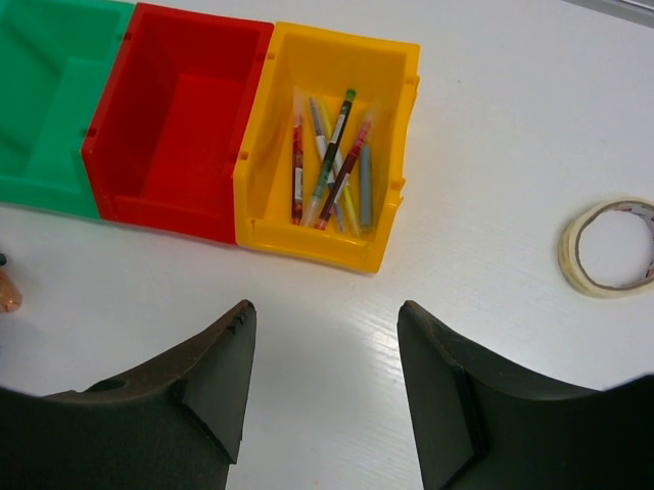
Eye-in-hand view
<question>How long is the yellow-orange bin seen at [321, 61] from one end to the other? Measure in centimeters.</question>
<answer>I make the yellow-orange bin seen at [321, 61] about 18 centimeters.</answer>
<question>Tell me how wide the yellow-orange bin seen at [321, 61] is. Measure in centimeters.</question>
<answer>That'd be about 12 centimeters.</answer>
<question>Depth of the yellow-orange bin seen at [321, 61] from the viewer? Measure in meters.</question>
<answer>It's roughly 0.34 meters from the lens.</answer>
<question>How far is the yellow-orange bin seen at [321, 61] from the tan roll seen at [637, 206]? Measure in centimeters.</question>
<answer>It comes to 30 centimeters.</answer>
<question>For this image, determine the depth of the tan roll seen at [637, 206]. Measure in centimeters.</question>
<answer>The camera is 35 centimeters from the tan roll seen at [637, 206].</answer>
